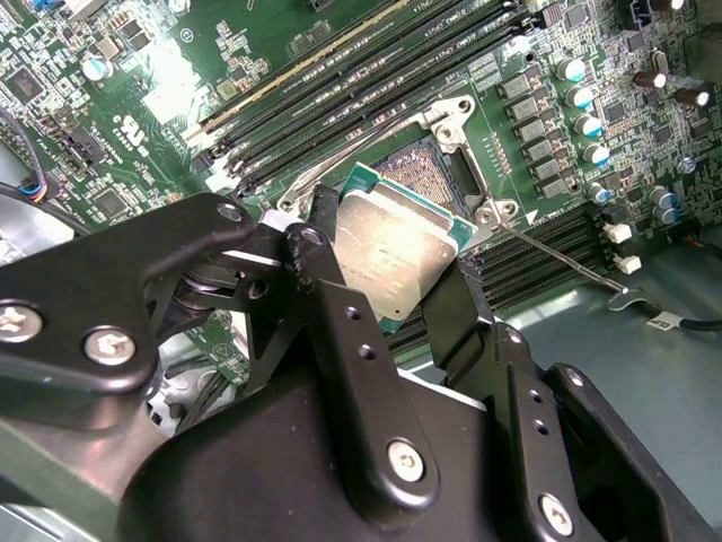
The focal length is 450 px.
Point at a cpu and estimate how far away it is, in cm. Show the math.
Position in the image: (395, 253)
Endpoints: (341, 189), (435, 283)
Span in the image = sqrt((435 - 341)^2 + (283 - 189)^2) = 133 px
True span: about 4.4 cm
Depth = focal length * true span / span in the image = 450 * 4.4 / 133 = 14.9 cm
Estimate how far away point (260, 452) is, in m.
0.06
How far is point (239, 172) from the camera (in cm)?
20.4
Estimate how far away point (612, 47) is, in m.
0.18
